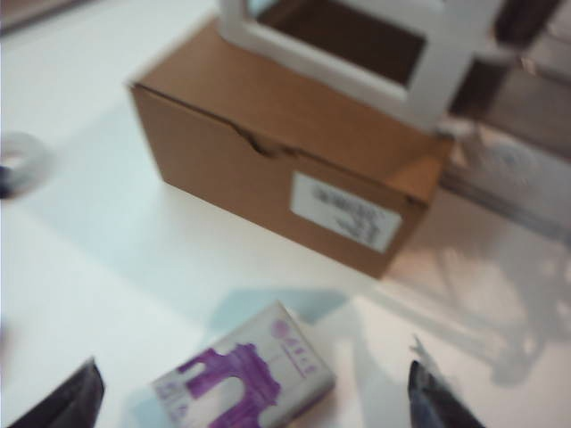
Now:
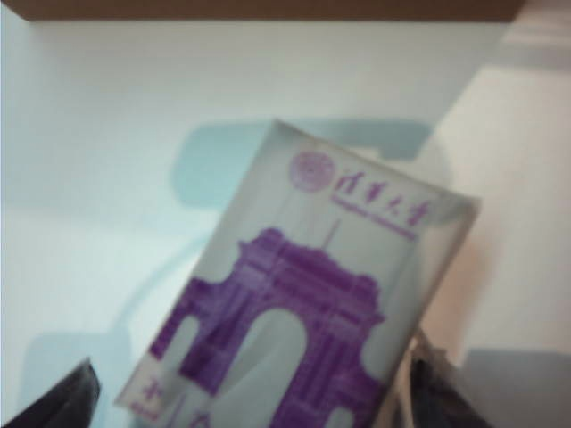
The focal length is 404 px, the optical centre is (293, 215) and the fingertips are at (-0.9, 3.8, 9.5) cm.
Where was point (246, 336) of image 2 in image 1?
[220, 382]
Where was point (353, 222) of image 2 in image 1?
[285, 359]
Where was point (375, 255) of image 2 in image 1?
[286, 377]
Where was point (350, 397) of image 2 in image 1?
out of view
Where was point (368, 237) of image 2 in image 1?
[287, 368]
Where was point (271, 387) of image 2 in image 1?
[218, 409]
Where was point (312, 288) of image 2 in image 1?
[255, 376]
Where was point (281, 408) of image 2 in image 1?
[217, 420]
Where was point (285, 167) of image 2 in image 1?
[269, 321]
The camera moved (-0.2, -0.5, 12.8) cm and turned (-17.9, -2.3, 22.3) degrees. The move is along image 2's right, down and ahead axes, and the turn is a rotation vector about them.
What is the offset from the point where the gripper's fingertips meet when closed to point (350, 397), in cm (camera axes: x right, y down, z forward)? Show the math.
Same point in image 1: out of view, so can't triangulate
Depth by eye ≈ 8.1 cm
Right of the camera = (x - centre x) × depth / focal length = (350 - 293) × 8.1 / 404 = 1.1 cm
Down from the camera = (y - centre y) × depth / focal length = (397 - 215) × 8.1 / 404 = 3.6 cm
From the fingertips = (right, down, depth) - fingertips = (1.1, 3.6, 8.1) - (-0.9, 3.8, 9.5) = (2.0, -0.2, -1.4) cm
Between the fingers? maybe
